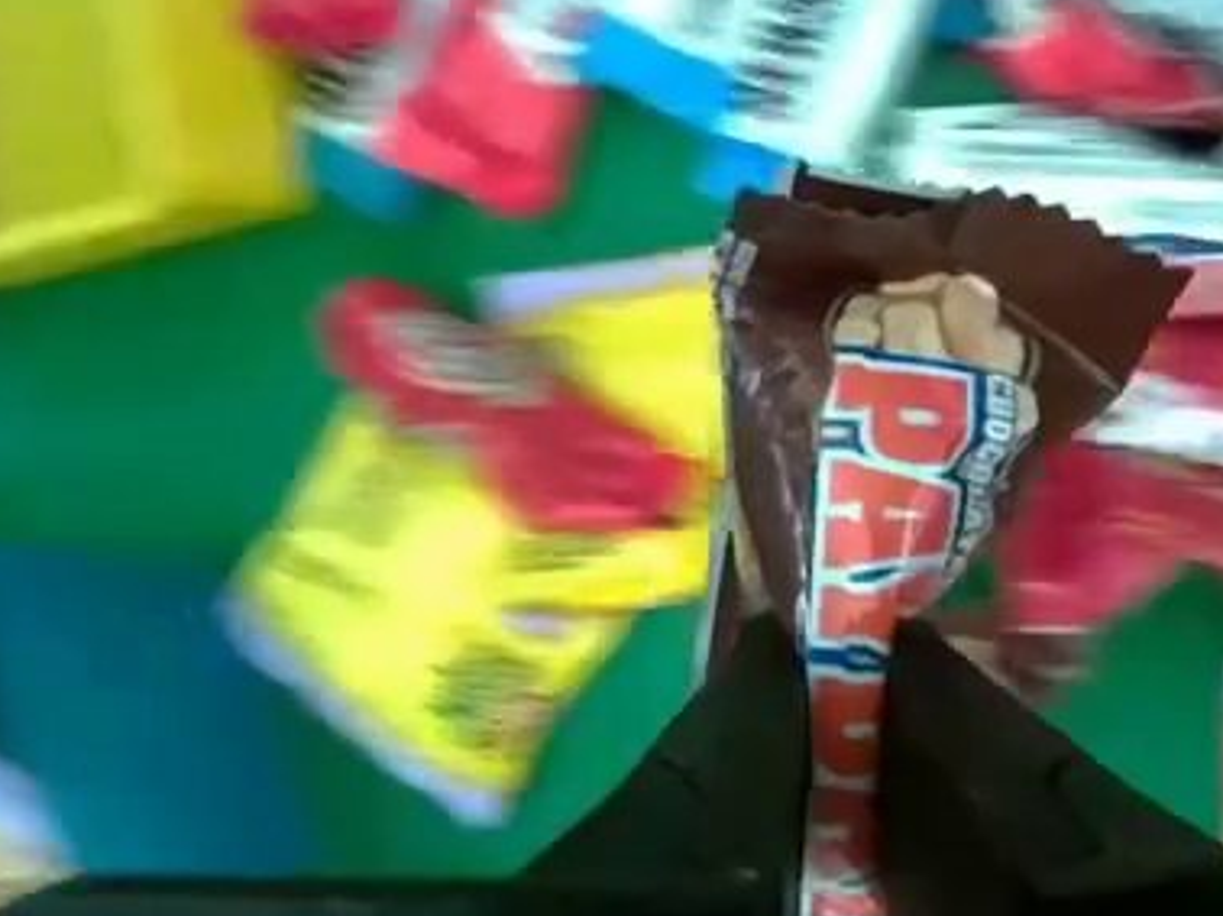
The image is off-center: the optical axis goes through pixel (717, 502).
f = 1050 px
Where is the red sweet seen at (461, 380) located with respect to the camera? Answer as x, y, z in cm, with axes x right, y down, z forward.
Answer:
(-4.8, -2.3, 19.6)
